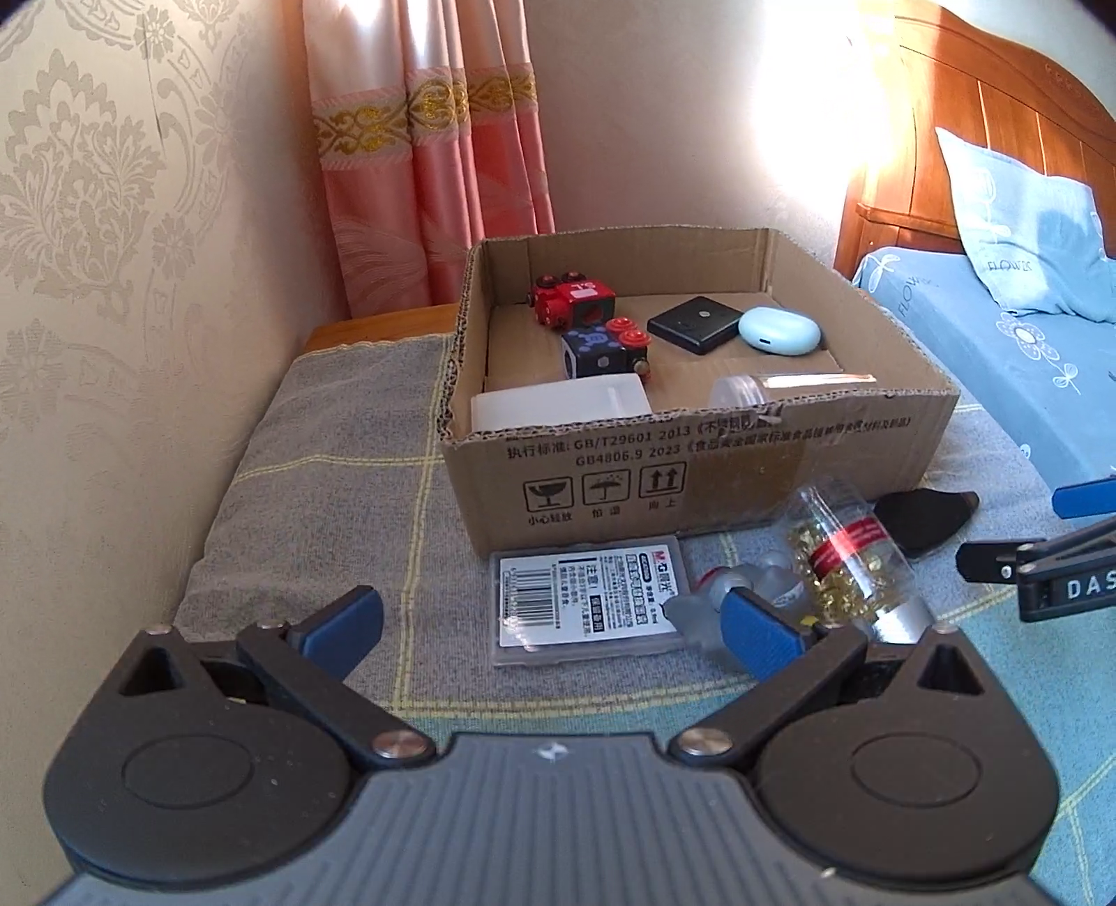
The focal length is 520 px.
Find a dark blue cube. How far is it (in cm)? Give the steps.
Location: (591, 350)
Edge pixels: (563, 354), (623, 347)
Span in pixels = √((623 - 563)² + (354 - 347)²) = 60 px
Real span ≈ 3.4 cm
Distance from the camera = focal length × real span / span in pixels = 520 × 3.4 / 60 = 29.5 cm
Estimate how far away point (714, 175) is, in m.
0.95
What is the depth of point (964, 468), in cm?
26.5
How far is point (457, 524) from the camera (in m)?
0.26
